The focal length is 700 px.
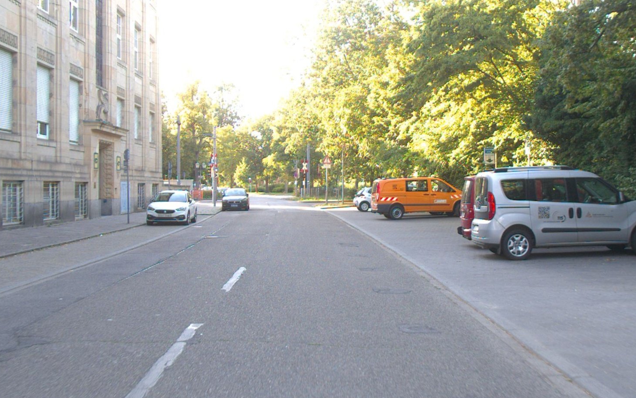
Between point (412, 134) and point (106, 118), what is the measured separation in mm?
16631

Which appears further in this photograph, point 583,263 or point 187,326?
point 583,263

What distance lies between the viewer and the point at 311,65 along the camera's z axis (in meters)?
56.4

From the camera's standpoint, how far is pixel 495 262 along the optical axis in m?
14.2

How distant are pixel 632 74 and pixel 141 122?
28391 mm

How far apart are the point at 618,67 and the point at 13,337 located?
16590mm

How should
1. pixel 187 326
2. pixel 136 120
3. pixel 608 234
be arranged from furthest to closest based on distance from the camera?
pixel 136 120, pixel 608 234, pixel 187 326

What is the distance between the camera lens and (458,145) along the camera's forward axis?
3660 centimetres

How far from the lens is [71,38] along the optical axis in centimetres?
2902

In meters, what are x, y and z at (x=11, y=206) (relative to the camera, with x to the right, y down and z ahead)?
(-10.39, 0.24, 23.92)

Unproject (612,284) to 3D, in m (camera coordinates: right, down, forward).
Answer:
(4.52, 1.25, 10.70)

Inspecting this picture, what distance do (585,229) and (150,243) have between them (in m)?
12.4

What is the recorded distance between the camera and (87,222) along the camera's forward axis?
28564mm

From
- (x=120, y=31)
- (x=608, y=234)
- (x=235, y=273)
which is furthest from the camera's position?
(x=120, y=31)

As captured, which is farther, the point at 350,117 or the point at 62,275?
the point at 350,117

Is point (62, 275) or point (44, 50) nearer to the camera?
point (62, 275)

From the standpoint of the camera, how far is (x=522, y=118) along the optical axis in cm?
2531

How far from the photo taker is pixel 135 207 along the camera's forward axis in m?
38.1

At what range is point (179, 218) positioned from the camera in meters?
29.8

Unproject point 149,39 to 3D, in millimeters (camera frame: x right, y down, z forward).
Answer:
(-9999, -9005, 41596)

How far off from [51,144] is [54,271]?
14.7 meters

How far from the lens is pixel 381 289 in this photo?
10.8m

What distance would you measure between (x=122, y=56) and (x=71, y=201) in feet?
37.1
